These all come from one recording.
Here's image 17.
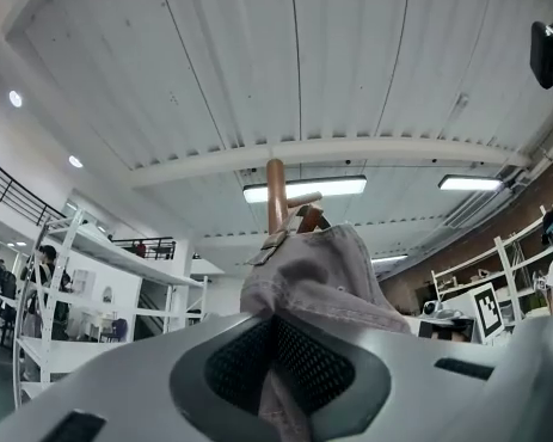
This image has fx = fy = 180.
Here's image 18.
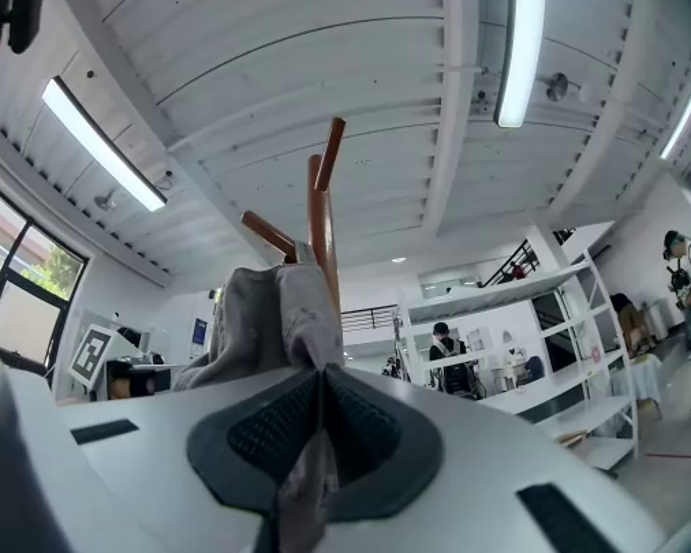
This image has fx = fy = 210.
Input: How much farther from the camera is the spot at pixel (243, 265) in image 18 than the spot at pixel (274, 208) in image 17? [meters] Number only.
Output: 2.27
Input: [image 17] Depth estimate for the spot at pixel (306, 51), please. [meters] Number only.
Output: 0.94
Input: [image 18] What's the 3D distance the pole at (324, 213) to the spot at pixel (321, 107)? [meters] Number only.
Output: 1.36
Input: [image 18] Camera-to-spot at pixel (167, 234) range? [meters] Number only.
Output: 1.93
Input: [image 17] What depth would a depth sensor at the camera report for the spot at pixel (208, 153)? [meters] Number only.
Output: 1.68
